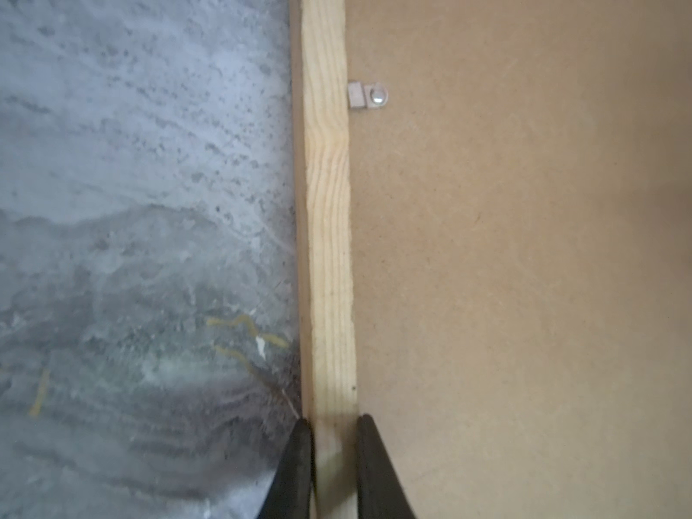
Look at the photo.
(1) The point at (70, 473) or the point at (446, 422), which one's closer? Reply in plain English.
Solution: Between the point at (446, 422) and the point at (70, 473), the one more in the foreground is the point at (70, 473).
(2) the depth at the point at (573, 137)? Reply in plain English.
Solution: Looking through the camera, the point at (573, 137) is about 13.6 cm away.
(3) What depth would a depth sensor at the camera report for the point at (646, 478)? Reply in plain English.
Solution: The point at (646, 478) sits 15.2 cm from the camera.
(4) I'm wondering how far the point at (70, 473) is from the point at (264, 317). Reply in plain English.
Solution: From the point at (264, 317) to the point at (70, 473) it is 7.0 cm.
